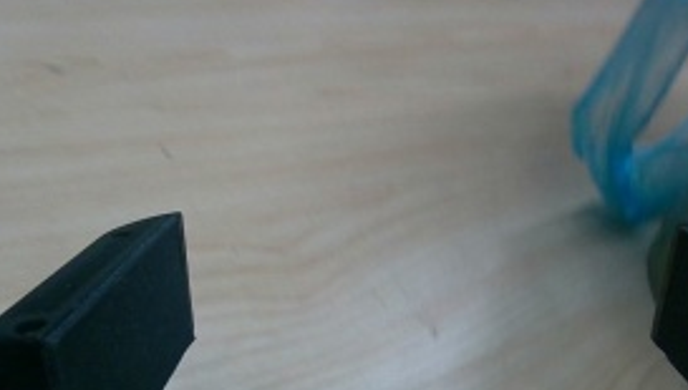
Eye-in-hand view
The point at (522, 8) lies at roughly 50.6 cm from the camera.
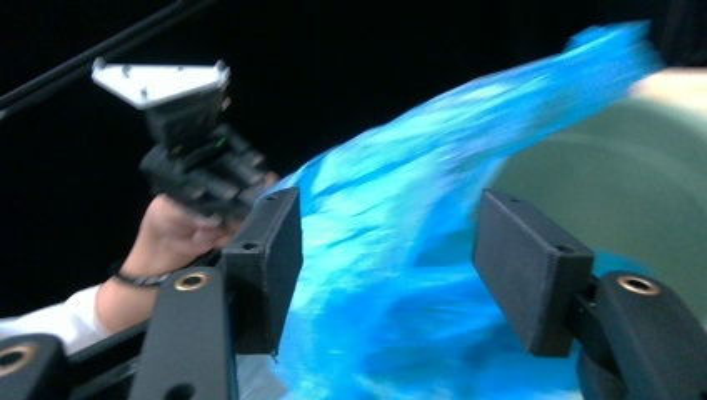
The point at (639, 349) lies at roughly 5.2 cm from the camera.
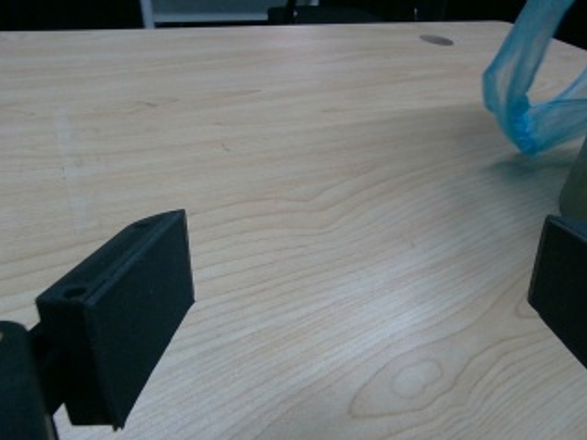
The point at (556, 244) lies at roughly 8.4 cm from the camera.
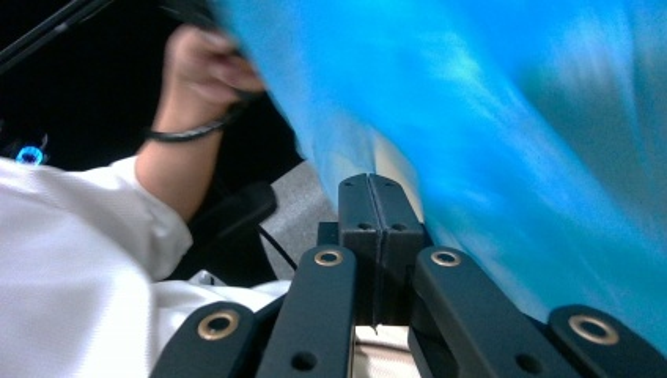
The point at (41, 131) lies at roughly 101.1 cm from the camera.
